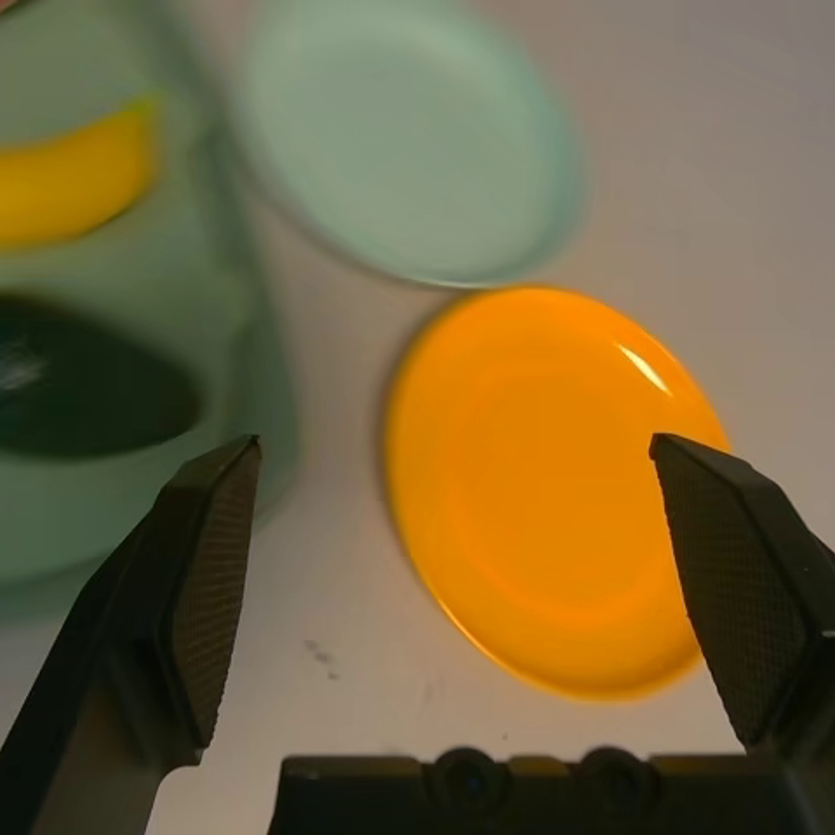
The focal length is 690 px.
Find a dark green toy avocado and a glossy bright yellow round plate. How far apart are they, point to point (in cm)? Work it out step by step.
Dark green toy avocado: at (47, 373), depth ≈ 25.2 cm
Glossy bright yellow round plate: at (550, 489), depth ≈ 31.9 cm
Offset across the image ≈ 20.6 cm
Depth offset = 31.9 - 25.2 = 6.7 cm
Straight-line distance = sqrt(offset across the image^2 + depth offset^2) = sqrt(20.6^2 + 6.7^2) = 21.7 cm
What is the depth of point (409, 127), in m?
0.36
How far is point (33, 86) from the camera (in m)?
0.29
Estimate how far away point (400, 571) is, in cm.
28.2
